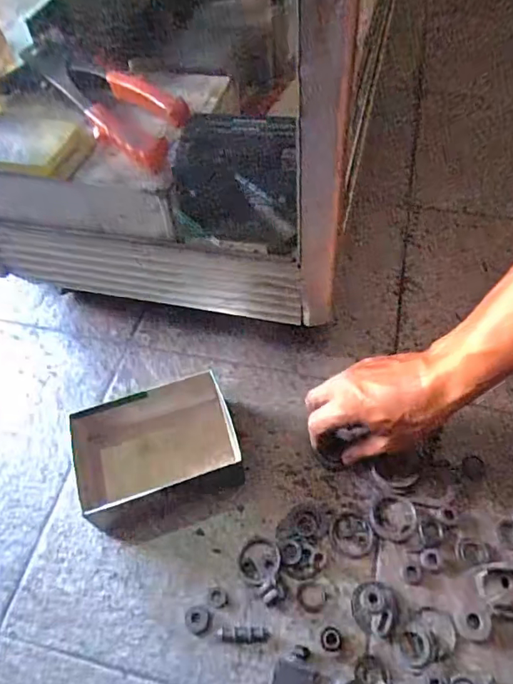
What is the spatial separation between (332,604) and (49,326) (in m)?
0.432

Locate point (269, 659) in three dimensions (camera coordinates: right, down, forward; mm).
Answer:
(11, 250, 388)

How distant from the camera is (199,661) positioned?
39.0cm

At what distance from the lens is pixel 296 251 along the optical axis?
430 millimetres

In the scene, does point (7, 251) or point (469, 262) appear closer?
point (7, 251)

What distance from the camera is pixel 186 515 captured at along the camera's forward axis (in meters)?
0.455

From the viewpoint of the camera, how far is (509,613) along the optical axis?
1.285 ft

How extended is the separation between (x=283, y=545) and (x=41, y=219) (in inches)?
14.71

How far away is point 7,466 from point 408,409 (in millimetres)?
388

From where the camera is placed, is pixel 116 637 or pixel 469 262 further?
pixel 469 262

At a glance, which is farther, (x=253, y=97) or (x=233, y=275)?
(x=253, y=97)

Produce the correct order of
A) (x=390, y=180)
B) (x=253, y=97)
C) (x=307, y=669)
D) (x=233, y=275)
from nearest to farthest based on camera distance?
(x=307, y=669)
(x=233, y=275)
(x=253, y=97)
(x=390, y=180)

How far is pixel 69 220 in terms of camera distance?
0.458 meters

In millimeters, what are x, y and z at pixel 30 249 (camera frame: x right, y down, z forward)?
(-233, -95, 508)

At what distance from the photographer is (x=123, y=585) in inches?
16.75

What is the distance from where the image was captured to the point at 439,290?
58.8 centimetres

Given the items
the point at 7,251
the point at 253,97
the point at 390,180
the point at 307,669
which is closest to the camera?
the point at 307,669

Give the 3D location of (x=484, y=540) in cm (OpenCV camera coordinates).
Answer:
(19.8, 17.2, 42.8)

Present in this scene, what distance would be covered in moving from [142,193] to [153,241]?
48 millimetres

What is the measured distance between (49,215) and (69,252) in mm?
44

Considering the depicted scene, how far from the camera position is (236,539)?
441mm

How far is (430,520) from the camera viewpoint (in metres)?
0.440

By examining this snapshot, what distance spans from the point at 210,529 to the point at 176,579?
49 mm
